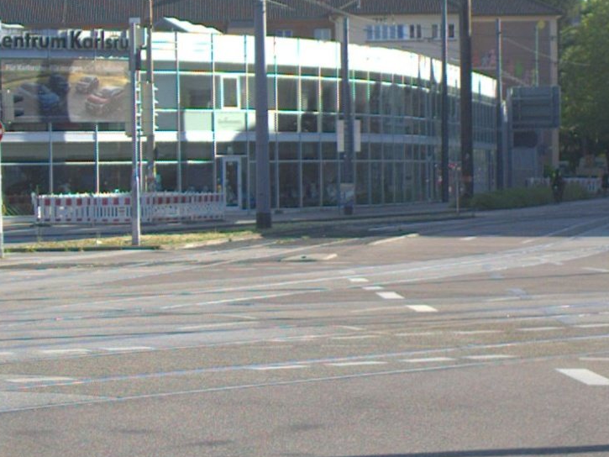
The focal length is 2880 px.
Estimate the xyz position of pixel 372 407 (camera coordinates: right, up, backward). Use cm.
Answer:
(46, -120, -1955)

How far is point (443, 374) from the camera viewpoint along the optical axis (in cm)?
2229

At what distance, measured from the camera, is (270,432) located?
58.6 ft

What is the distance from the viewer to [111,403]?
19.6 meters

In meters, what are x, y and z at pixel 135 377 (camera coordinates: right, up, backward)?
(-1.31, -1.15, -22.32)

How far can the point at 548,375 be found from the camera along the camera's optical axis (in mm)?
22406

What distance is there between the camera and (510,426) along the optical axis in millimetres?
18349

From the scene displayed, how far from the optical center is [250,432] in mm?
17859

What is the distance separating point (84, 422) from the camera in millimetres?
18393

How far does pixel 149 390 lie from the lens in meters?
20.7

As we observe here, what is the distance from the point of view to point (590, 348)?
25.2m

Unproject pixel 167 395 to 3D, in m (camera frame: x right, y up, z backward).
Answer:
(-0.96, -1.17, -20.28)
